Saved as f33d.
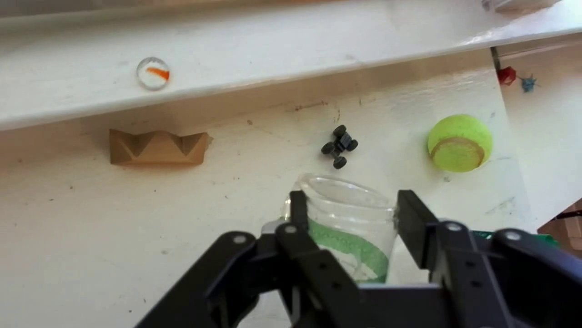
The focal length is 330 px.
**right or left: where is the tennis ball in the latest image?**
right

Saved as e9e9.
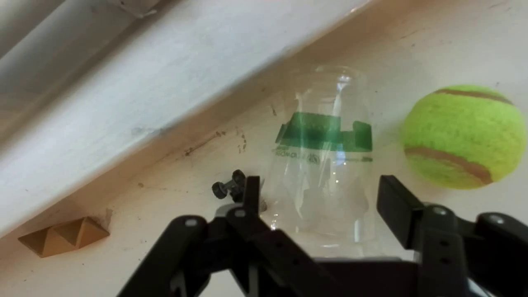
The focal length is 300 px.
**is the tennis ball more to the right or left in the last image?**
right

